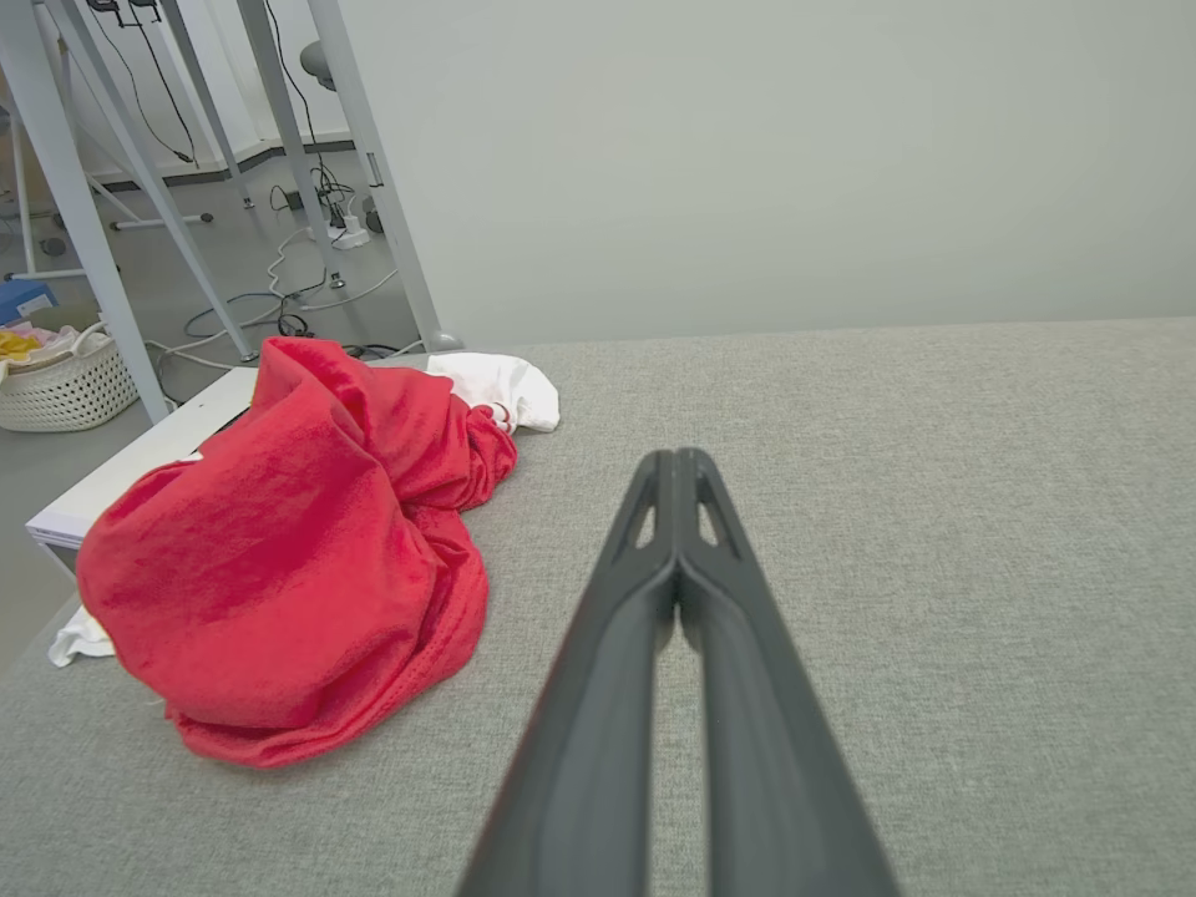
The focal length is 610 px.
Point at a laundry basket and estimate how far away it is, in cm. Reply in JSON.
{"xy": [54, 380], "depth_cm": 103.0}
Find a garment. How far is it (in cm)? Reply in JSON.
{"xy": [290, 561], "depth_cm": 22.4}
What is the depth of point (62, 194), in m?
0.805
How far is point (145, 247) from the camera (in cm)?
201.9
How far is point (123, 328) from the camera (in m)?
0.925
